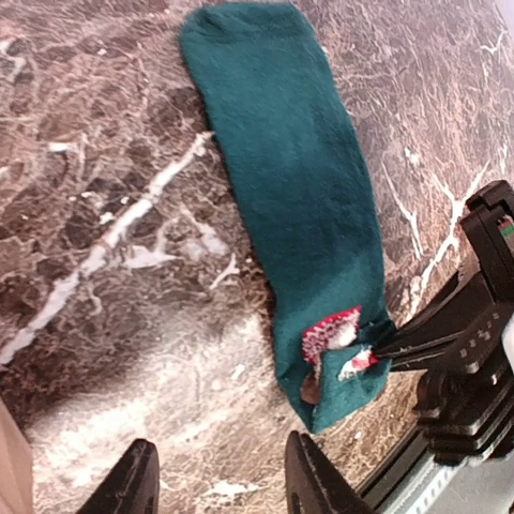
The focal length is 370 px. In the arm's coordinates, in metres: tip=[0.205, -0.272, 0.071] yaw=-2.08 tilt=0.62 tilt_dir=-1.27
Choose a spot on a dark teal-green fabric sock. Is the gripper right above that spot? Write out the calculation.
Dark teal-green fabric sock: pixel (255, 58)
Spot straight below the gripper: (155, 386)
Gap right in the picture ≈ 0.048 m
Gap up in the picture ≈ 0.149 m
Picture right, in the arm's axes = (cos(yaw), sin(yaw)) = (cos(-2.08), sin(-2.08)) = (-0.487, -0.873)
Picture up, in the arm's axes = (-sin(yaw), cos(yaw)) = (0.873, -0.487)
Move = gap right × picture right + gap up × picture up = 0.048 × (-0.487, -0.873) + 0.149 × (0.873, -0.487) = (0.107, -0.114) m
New position = tip + move = (0.205, -0.272) + (0.107, -0.114) = (0.312, -0.386) m
Distance to move = √(0.107² + (-0.114)²) = 0.156 m
Lined up (within 0.02 m)? 0.156 ≥ 0.02, so no
